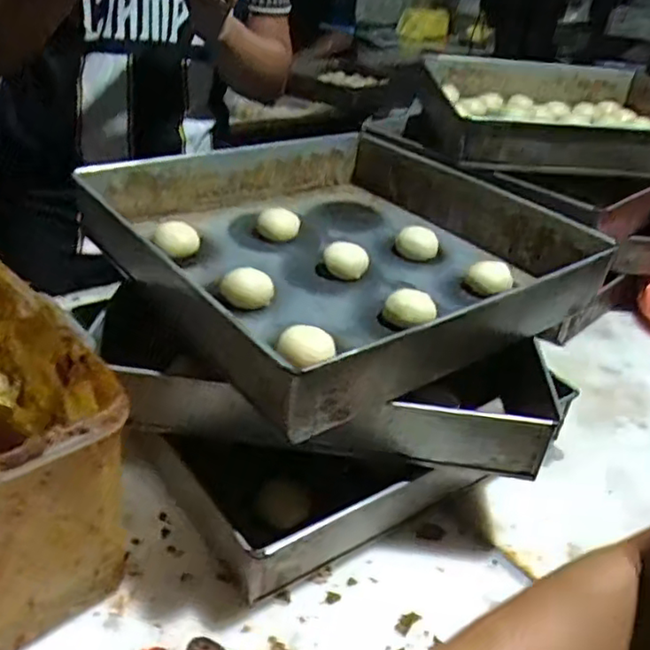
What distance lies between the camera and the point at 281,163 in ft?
2.86

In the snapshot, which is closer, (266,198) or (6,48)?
(266,198)

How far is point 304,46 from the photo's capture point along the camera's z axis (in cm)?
242.1

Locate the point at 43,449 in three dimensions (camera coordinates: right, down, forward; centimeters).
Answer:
(-17.2, 7.6, 39.8)

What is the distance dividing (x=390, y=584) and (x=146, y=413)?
25.6 centimetres

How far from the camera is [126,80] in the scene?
100.3 centimetres

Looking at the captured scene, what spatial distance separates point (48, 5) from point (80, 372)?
2.215 ft

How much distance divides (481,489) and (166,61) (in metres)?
0.78

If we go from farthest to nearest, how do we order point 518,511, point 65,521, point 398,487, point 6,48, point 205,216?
point 6,48 → point 205,216 → point 518,511 → point 398,487 → point 65,521

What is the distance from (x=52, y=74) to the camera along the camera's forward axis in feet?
3.20

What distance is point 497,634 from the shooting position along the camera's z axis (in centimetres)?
35.5

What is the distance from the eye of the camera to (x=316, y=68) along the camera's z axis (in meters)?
2.43

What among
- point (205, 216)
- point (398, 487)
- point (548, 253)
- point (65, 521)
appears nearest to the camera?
point (65, 521)

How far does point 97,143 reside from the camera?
1028mm

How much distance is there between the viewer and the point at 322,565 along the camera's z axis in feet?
1.83

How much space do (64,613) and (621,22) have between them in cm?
183.6

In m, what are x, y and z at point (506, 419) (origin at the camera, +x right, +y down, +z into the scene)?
(0.150, 0.078, 0.537)

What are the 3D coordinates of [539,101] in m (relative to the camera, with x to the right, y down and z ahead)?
(0.402, -0.419, 1.218)

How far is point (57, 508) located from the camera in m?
0.44

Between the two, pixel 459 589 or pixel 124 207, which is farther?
pixel 124 207

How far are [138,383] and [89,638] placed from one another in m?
0.20

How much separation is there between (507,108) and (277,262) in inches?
26.88

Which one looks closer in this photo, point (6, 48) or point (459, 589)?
point (459, 589)
